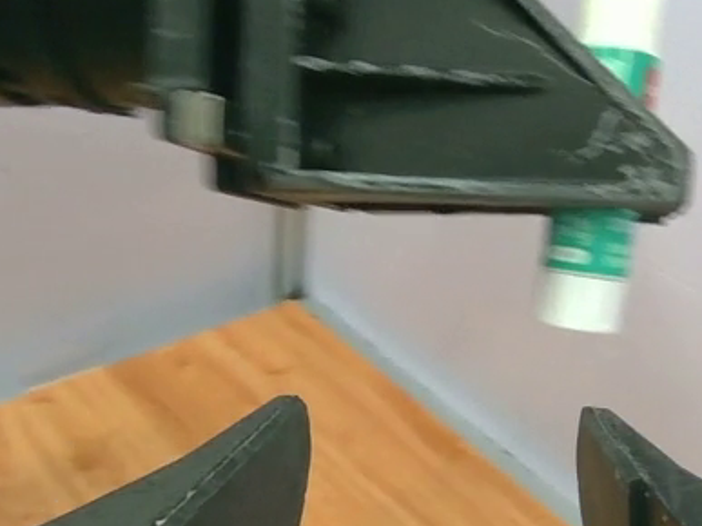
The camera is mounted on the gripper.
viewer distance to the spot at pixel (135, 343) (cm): 85.4
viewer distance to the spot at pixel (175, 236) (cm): 82.6
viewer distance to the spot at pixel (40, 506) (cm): 62.8
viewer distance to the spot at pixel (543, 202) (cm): 15.2
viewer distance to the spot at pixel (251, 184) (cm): 15.5
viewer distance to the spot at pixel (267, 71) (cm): 15.0
